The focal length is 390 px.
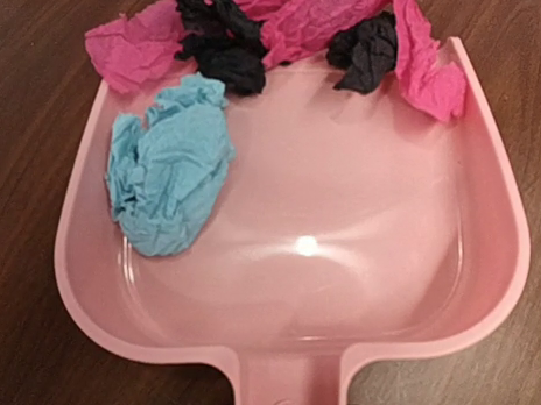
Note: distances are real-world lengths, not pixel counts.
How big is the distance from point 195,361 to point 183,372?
0.140 feet

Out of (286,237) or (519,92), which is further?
(519,92)

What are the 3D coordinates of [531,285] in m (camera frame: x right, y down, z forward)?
(0.100, 0.031, 0.126)

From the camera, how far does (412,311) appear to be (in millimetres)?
119

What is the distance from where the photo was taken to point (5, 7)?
0.576ft

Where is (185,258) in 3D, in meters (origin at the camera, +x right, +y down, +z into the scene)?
(-0.028, 0.019, 0.128)

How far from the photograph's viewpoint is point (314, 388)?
83 millimetres

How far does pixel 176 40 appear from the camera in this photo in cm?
14.4

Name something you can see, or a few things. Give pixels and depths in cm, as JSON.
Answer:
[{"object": "light blue scrap", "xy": [167, 163], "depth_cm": 12.3}, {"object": "pink dustpan", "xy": [371, 279], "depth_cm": 12.4}]

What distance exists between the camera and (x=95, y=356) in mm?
122

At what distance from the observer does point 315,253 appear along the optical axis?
0.127 m

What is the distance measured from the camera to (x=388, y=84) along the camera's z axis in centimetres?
14.2

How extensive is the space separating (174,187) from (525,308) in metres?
0.134

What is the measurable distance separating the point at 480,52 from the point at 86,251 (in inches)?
7.20

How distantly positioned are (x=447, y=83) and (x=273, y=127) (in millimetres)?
65

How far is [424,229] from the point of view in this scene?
12.7cm

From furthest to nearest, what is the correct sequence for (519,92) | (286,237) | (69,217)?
(519,92) → (286,237) → (69,217)

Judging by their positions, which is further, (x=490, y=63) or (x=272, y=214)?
(x=490, y=63)
